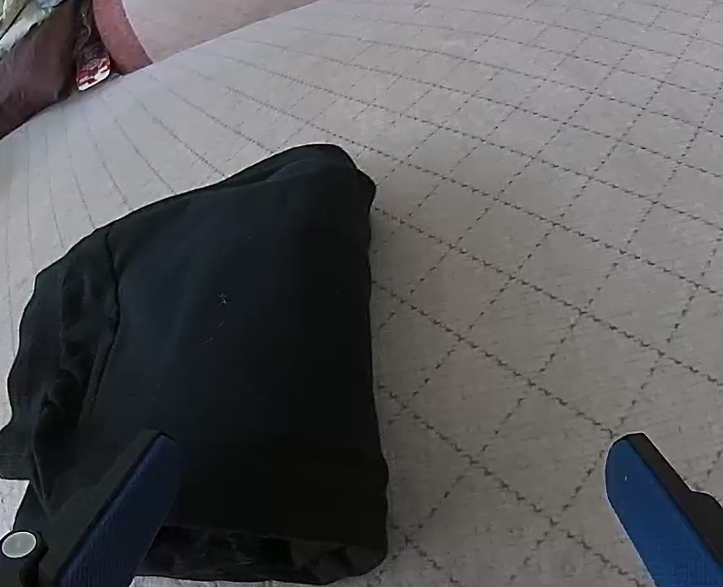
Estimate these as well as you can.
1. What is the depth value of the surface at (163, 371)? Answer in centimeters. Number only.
17.5
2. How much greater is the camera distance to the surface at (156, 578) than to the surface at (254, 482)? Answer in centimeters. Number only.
4.0
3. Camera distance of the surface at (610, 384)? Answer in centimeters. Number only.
16.2
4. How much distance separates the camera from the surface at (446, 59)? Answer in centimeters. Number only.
35.0
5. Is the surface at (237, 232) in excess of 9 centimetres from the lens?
Yes.
